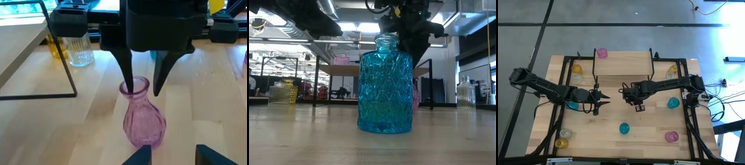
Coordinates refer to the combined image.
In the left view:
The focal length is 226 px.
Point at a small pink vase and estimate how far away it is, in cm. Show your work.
Position in the image: (144, 122)
Opposite edges: (123, 121), (156, 107)
Size in pixels = sqrt((156 - 123)^2 + (121 - 107)^2) = 36 px
True size ≈ 4.8 cm
Depth = focal length * true size / size in pixels = 226 * 4.8 / 36 = 30.1 cm
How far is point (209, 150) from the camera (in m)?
0.100
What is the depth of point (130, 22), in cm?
16.7
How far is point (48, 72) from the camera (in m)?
0.512
